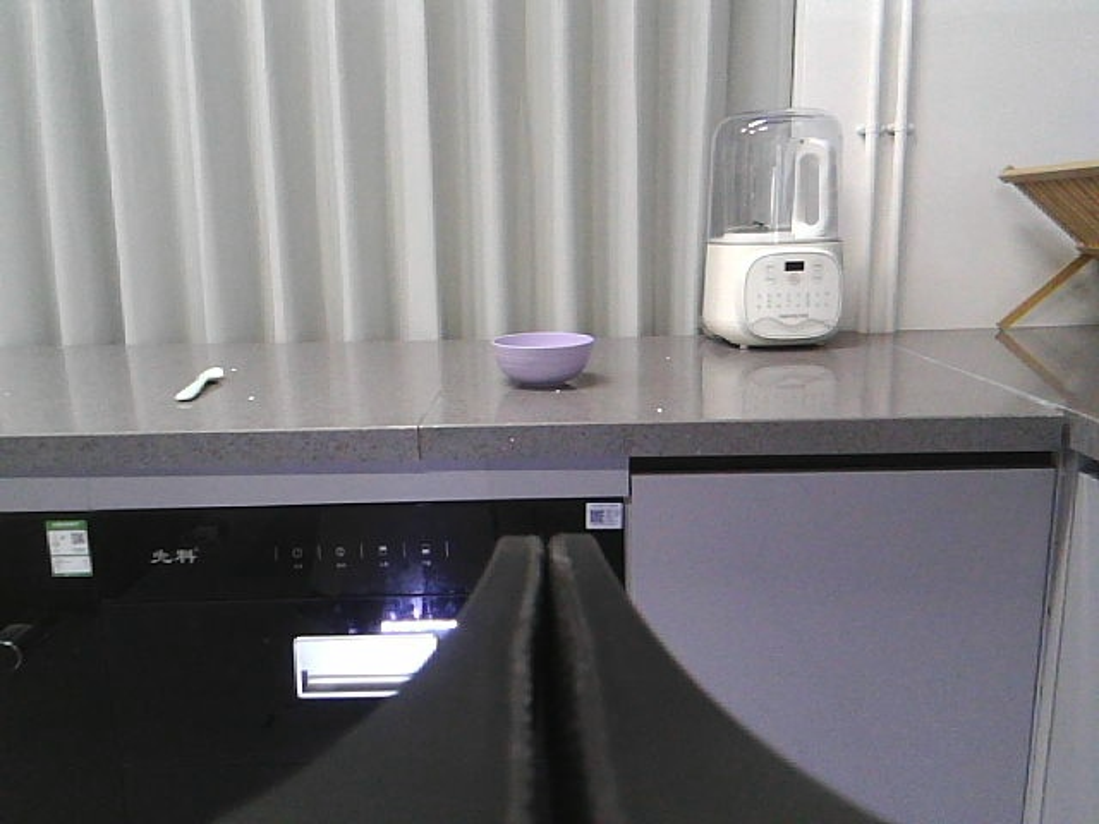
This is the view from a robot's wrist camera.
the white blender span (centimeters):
36.1
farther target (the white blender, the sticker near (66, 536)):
white blender
